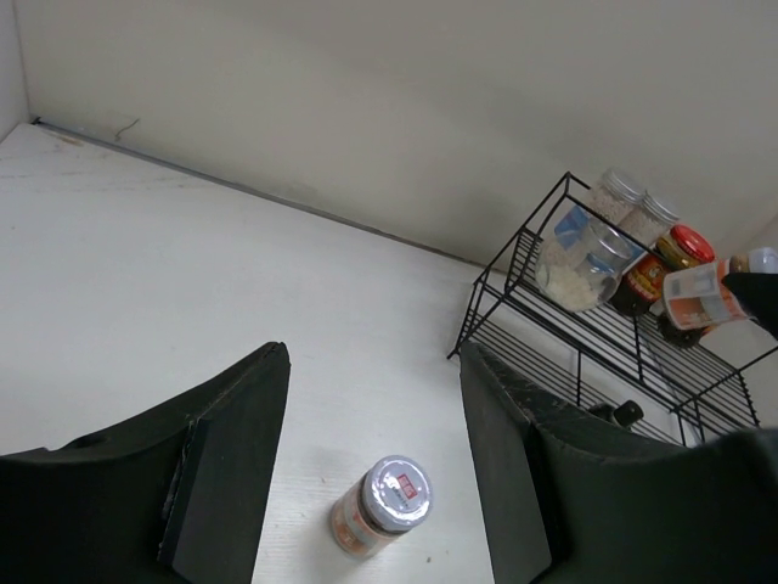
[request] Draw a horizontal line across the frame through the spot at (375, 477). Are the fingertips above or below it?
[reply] Above.
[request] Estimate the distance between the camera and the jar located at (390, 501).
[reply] 391 mm.
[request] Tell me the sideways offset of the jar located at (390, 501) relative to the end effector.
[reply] 5 mm to the right.
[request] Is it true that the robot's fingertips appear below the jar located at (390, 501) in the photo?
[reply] No.
